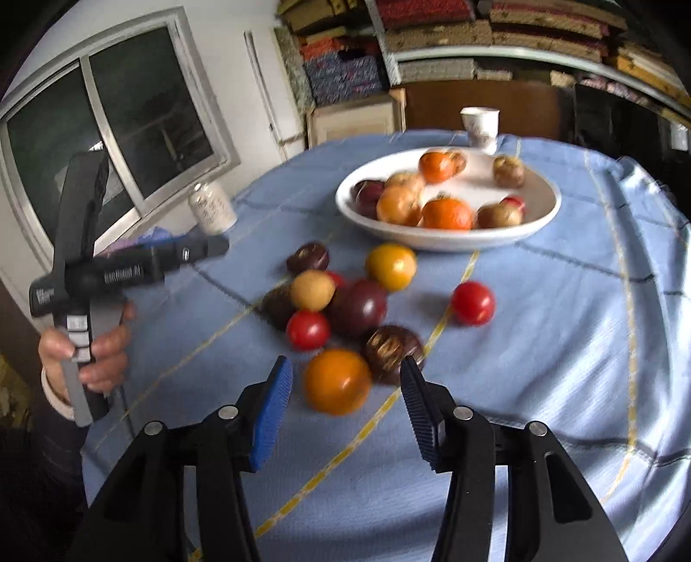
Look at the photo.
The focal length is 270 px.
Query: Of the orange fruit and the loose fruits, which lies nearer to the camera?
Result: orange fruit
Query: What gripper opening do I need for the orange fruit in mm?
Result: 38
